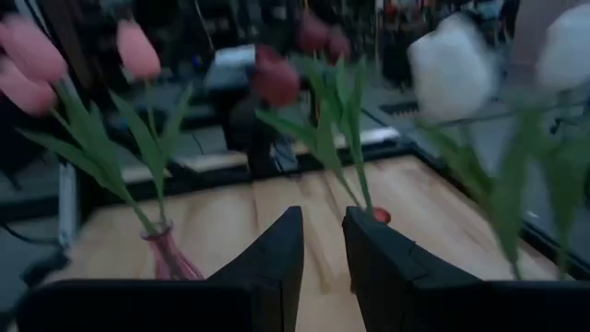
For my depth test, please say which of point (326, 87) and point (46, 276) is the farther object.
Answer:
point (46, 276)
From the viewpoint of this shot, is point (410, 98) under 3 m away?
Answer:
no
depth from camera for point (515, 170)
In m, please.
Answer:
0.157
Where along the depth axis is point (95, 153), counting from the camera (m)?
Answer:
0.265
